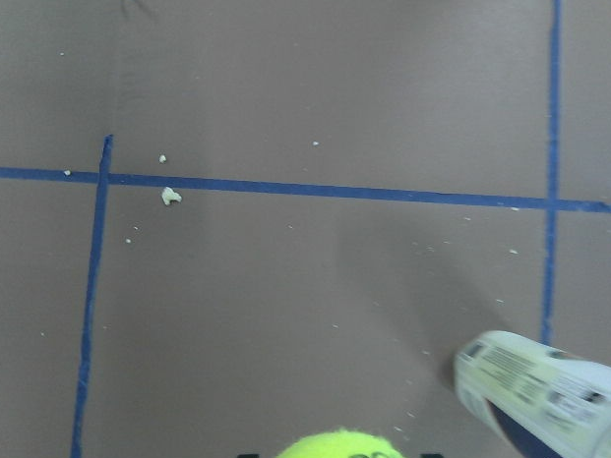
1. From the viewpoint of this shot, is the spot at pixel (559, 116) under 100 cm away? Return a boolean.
True
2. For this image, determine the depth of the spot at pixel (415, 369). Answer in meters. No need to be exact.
0.42 m.
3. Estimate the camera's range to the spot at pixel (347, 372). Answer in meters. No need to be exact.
0.42 m.
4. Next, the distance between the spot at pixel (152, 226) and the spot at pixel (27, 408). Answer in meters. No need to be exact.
0.20 m.
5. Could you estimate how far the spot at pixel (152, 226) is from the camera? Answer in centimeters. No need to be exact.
42 cm.
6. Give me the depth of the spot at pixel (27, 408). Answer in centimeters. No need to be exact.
41 cm.
